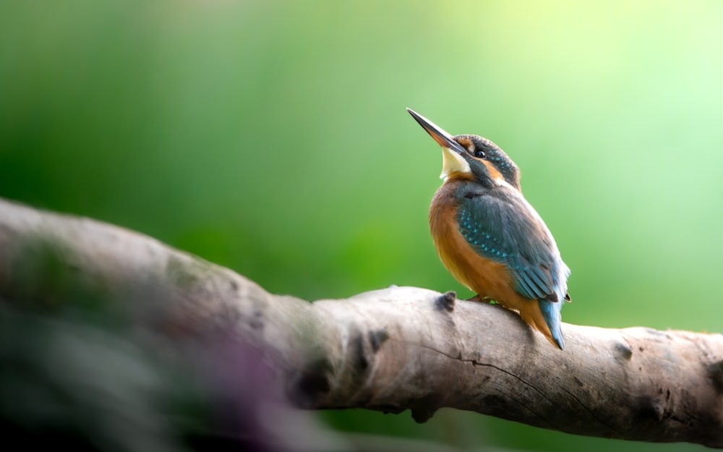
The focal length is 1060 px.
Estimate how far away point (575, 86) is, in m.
0.74
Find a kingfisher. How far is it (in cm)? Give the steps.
Position in the image: (496, 232)
Edge pixels: (409, 108), (559, 347)
Apparent span = √((559 − 409)² + (347 − 108)²) = 282 px
Real span ≈ 14.5 cm
Distance from the camera = focal length × real span / apparent span = 1060 × 14.5 / 282 = 54.5 cm
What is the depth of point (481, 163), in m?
0.60
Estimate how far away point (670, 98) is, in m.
0.76
